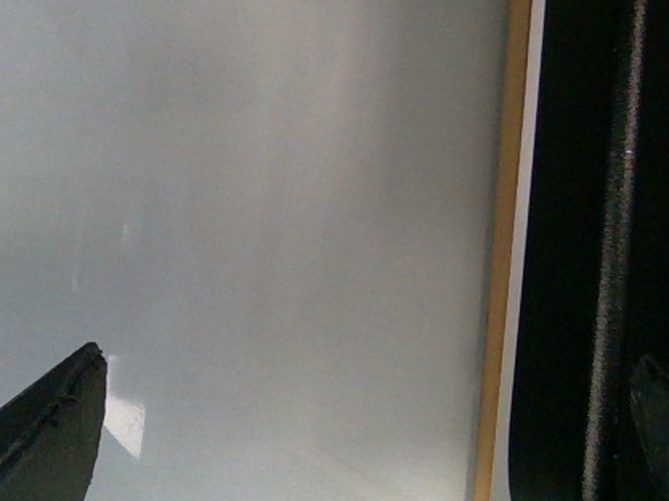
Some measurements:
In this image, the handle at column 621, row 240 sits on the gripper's right.
